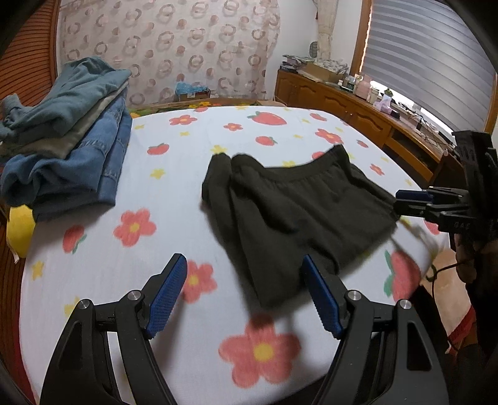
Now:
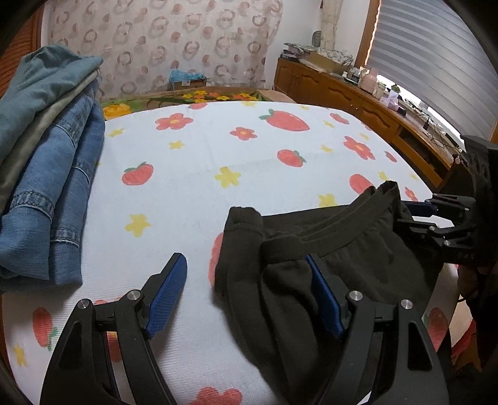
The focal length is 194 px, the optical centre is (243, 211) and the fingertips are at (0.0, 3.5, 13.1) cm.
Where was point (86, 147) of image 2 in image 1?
[121, 131]
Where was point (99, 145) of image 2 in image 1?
[129, 132]
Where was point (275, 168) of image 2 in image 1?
[253, 146]
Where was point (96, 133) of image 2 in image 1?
[127, 124]
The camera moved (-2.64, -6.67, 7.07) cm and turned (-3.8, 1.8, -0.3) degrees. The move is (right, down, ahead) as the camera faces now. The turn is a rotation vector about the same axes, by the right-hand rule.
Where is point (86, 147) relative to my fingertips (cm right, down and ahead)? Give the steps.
In image 1: (121, 131)
Lens distortion: too large to triangulate
Depth by eye ~ 13.3 cm
Right of the camera ~ -15.3 cm
Down from the camera ~ -6.2 cm
Offset = (right, down, depth) - fingertips = (-15.3, -6.2, 13.3) - (0.0, 3.5, 13.1) = (-15.3, -9.7, 0.2) cm
Would closing now pinch that exact spot? no
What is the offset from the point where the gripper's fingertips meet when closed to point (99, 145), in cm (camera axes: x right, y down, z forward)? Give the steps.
In image 1: (129, 132)
Lens distortion: too large to triangulate
Depth by eye ~ 16.0 cm
Right of the camera ~ -15.9 cm
Down from the camera ~ -7.3 cm
Offset = (right, down, depth) - fingertips = (-15.9, -7.3, 16.0) - (0.0, 3.5, 13.1) = (-15.9, -10.8, 2.9) cm
Would closing now pinch that exact spot? no
